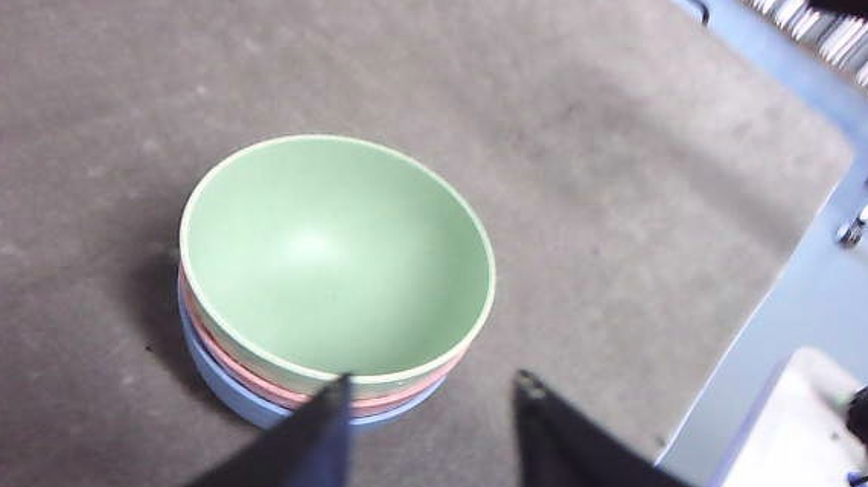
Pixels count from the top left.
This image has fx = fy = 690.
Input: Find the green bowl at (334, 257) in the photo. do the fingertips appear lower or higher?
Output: lower
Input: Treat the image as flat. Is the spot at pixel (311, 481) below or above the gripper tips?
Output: below
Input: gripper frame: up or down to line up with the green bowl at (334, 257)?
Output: down
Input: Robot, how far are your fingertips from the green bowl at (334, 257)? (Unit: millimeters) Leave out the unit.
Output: 289
